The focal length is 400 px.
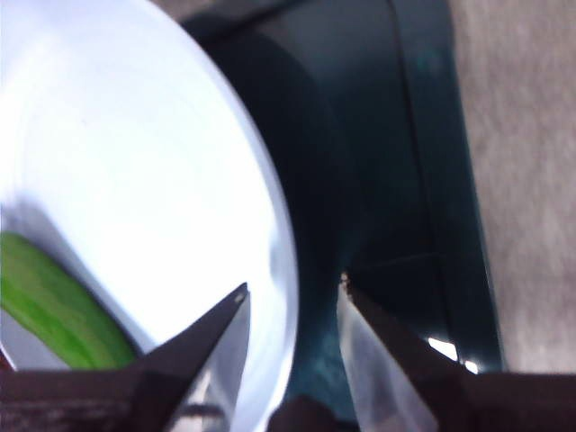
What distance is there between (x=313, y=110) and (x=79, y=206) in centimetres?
13.1

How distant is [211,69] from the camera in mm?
140

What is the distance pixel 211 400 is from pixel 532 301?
0.09 metres

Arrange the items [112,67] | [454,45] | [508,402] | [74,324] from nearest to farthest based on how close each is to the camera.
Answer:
1. [508,402]
2. [454,45]
3. [112,67]
4. [74,324]

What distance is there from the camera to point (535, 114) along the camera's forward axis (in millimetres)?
107

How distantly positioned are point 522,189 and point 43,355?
8.97 inches

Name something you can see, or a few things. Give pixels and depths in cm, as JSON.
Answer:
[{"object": "pepper", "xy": [54, 310], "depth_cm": 18.8}, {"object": "tray", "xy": [397, 180], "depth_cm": 12.4}, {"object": "plate", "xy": [136, 180], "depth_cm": 17.4}]

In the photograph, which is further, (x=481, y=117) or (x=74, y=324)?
(x=74, y=324)

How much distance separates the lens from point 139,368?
78 mm

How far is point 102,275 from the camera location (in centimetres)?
19.9

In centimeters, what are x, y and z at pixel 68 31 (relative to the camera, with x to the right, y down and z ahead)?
(-9.2, -7.4, 16.5)

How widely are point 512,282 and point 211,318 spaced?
8.5cm

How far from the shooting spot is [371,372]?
3.84 inches

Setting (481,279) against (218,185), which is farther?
(218,185)

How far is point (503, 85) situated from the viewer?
4.27 inches

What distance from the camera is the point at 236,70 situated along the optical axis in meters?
0.14

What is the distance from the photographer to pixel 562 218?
0.11 meters

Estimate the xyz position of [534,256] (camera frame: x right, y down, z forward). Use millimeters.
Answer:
(66, 11, 113)
